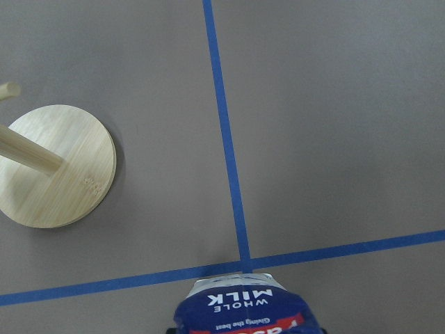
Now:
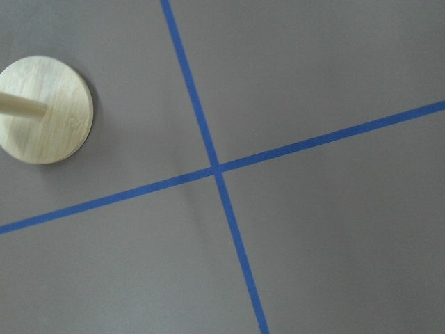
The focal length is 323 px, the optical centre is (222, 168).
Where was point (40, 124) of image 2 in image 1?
[49, 179]
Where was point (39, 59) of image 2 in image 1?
[69, 109]
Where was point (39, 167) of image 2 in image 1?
[32, 231]
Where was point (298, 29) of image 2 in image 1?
[351, 126]
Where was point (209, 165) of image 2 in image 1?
[238, 259]
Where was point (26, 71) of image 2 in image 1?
[51, 119]
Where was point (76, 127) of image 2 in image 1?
[90, 190]
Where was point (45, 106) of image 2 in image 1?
[61, 159]
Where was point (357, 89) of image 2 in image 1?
[411, 197]
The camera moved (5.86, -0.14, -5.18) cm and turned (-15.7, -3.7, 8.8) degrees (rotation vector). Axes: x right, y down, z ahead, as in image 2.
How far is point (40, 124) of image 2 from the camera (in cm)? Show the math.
In image 1: (49, 179)
Lens distortion: small
With the camera's turn undone = (49, 179) rotated by (15.7, 3.7, -8.8) degrees = (69, 115)
Parallax in x = 69 - 40 = 29 px
Pixels from centre = 69 - 222 = -153 px
Depth = (focal length · move right - pixels from centre · move ahead) / parallax = (323 · 5.86 - (-153) · (-5.18)) / 29 = (1892.78 - 792.54) / 29 = 1100.24 / 29 = 37.9 cm
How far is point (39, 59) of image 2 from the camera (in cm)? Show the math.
In image 1: (69, 109)
Lens distortion: small
With the camera's turn undone = (69, 109) rotated by (15.7, 3.7, -8.8) degrees = (68, 39)
Parallax in x = 68 - 39 = 29 px
Pixels from centre = 68 - 222 = -154 px
Depth = (focal length · move right - pixels from centre · move ahead) / parallax = (323 · 5.86 - (-154) · (-5.18)) / 29 = (1892.78 - 797.72) / 29 = 1095.06 / 29 = 37.8 cm
